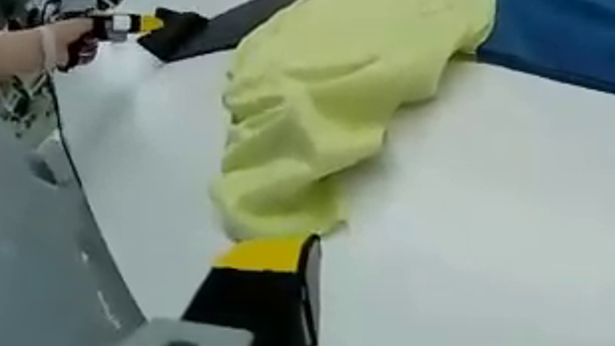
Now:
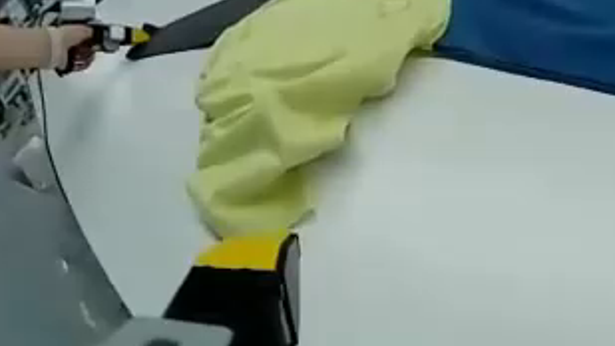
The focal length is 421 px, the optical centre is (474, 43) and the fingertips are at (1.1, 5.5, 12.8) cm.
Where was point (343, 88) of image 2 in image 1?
[380, 92]
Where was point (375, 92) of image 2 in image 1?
[414, 97]
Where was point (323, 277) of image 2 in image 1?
[352, 286]
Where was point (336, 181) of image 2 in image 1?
[370, 190]
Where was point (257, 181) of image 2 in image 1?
[286, 189]
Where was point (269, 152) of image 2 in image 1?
[300, 158]
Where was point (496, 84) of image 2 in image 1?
[543, 92]
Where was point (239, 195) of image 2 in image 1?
[266, 203]
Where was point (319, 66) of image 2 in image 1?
[355, 68]
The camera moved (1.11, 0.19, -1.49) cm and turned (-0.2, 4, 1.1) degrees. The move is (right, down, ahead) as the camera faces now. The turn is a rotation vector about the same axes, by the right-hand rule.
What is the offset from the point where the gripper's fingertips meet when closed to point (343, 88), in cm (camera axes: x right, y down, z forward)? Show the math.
Match in image 1: (380, 92)
Lens distortion: small
With the camera's turn undone = (380, 92) rotated by (0.2, -4, -1.1) degrees = (350, 94)
Shift in x = 350 − 343 = 7 px, too small to triangulate
Depth ≈ 27.6 cm
Right of the camera ≈ -9.0 cm
Down from the camera ≈ 3.1 cm
From the fingertips = (right, down, depth) − fingertips = (-9.0, 3.1, 27.6) − (1.1, 5.5, 12.8) = (-10.1, -2.4, 14.8) cm
Between the fingers? no
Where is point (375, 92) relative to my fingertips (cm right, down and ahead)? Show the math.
Match in image 1: (414, 97)
Lens distortion: too large to triangulate
Depth ≈ 28.6 cm
Right of the camera ≈ -6.9 cm
Down from the camera ≈ 3.4 cm
From the fingertips = (right, down, depth) − fingertips = (-6.9, 3.4, 28.6) − (1.1, 5.5, 12.8) = (-8.0, -2.1, 15.8) cm
Between the fingers? no
